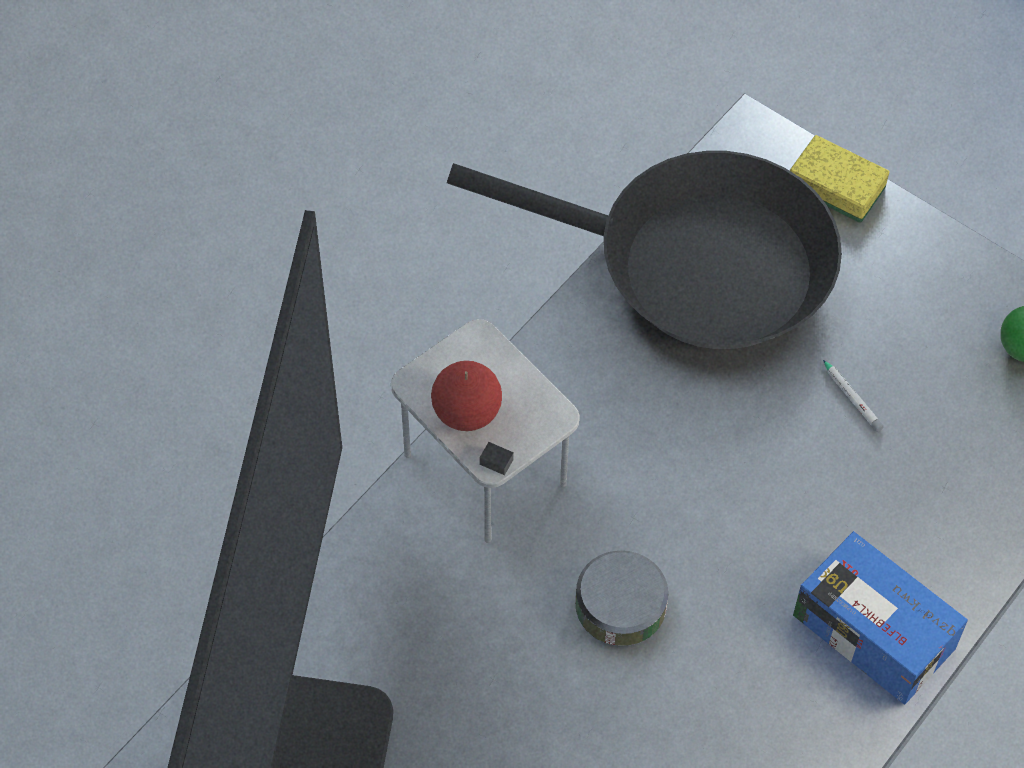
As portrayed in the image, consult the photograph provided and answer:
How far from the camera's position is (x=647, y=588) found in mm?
2033

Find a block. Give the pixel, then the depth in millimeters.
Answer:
[496,458], 1980 millimeters

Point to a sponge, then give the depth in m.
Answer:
[841, 177], 2.292 m

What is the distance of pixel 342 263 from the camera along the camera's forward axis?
310.8 cm

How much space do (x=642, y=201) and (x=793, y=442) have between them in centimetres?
30.8

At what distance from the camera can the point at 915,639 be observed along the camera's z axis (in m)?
1.976

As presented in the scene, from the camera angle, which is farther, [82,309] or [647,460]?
[82,309]

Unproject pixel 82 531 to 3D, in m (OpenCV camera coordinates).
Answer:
(-0.560, 0.192, 2.882)

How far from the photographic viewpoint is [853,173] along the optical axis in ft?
7.527

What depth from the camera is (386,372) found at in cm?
301.3

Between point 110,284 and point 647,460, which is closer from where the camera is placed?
point 647,460

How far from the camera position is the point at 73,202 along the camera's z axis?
10.369 feet

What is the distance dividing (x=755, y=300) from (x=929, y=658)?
44.5 cm

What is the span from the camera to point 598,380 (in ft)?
7.194

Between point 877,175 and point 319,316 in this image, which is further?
point 877,175

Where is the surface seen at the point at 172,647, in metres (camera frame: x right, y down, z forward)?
(-0.429, 0.333, 2.795)

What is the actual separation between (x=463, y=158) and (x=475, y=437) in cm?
125.9

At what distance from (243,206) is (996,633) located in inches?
47.36

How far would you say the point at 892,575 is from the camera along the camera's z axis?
2.009 metres
